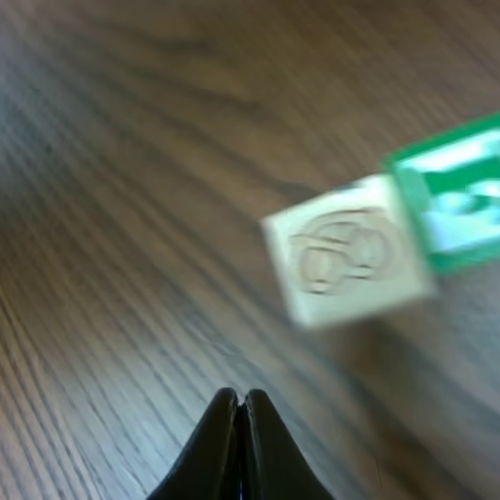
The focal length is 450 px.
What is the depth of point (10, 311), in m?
0.172
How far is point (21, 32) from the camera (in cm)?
19.3
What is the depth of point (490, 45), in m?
0.128
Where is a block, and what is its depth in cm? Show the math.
Position in the image: (349, 265)
Endpoints: (279, 281), (410, 232)
Size in pixels = sqrt((410 - 279)^2 + (281 - 232)^2) = 140 px
Actual size: about 3.1 cm
Depth = focal length * actual size / size in pixels = 450 * 3.1 / 140 = 10.0 cm
